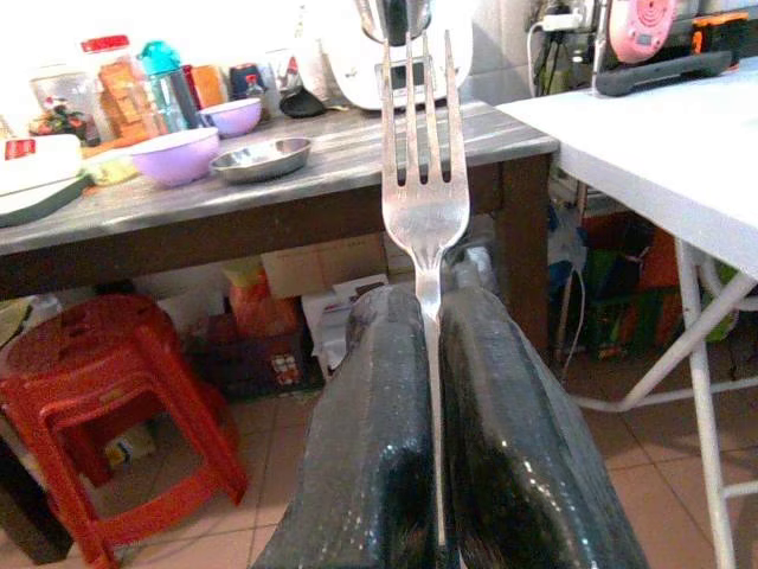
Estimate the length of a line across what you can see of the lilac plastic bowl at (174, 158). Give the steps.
Physical size ≈ 12.2 cm
Endpoints: (138, 168), (219, 147)
Size in the image = √((219 − 138)² + (168 − 147)²) = 84 px
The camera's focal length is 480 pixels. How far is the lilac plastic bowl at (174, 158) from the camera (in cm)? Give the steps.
Distance = focal length × physical size / size in the image = 480 × 12.2 / 84 = 69.7 cm
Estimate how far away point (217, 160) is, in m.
0.716
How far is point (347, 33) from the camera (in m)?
0.980
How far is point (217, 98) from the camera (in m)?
1.137
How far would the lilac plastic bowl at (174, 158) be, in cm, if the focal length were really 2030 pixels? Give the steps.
Distance = focal length × physical size / size in the image = 2030 × 12.2 / 84 = 294.8 cm
